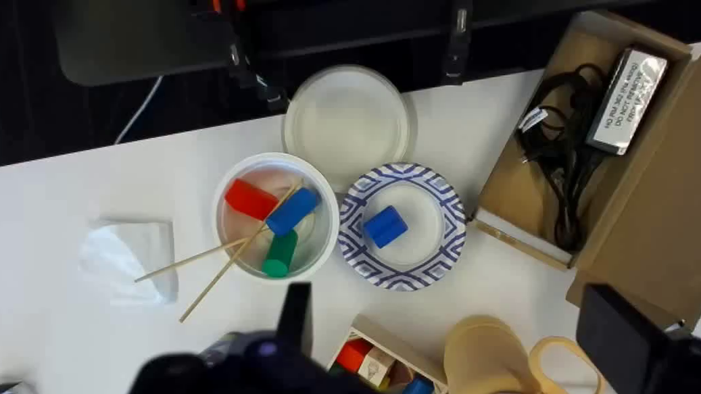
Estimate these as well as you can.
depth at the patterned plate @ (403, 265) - 62.4 centimetres
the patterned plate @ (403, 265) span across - 15.2 centimetres
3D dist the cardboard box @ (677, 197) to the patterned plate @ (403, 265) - 29.7 centimetres
